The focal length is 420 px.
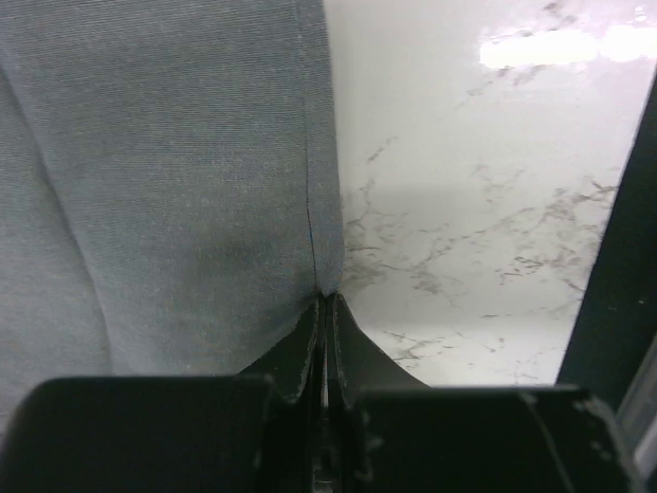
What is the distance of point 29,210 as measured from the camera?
0.139 m

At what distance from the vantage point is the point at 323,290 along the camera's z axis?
14.2 centimetres

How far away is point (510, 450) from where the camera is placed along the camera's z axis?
0.030 metres

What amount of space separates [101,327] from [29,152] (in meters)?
0.074

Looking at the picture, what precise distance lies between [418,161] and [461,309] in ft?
0.190

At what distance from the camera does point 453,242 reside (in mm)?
127

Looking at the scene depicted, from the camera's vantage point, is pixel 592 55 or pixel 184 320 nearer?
pixel 592 55

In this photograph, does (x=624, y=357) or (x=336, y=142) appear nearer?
(x=336, y=142)

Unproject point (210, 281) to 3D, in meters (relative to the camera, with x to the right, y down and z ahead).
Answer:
(-0.041, 0.012, 0.144)

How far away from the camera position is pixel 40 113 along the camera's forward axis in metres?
0.120

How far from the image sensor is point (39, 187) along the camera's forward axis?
0.443ft

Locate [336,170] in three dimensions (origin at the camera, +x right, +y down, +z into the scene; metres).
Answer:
(0.002, -0.021, 0.118)

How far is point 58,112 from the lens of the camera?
11.9 cm

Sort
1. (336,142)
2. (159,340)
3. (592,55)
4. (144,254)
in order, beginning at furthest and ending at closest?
(159,340) > (144,254) > (336,142) > (592,55)

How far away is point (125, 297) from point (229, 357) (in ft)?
0.147

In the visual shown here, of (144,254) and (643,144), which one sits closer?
(643,144)

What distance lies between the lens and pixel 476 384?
17.0 centimetres

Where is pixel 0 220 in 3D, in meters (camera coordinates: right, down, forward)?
(-0.113, -0.009, 0.142)

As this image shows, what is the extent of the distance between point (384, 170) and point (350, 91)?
0.024 m

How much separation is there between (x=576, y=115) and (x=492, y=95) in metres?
0.021

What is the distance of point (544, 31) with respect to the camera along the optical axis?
0.299 ft

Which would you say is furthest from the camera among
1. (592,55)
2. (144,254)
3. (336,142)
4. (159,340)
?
(159,340)

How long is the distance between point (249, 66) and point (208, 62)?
0.011 m
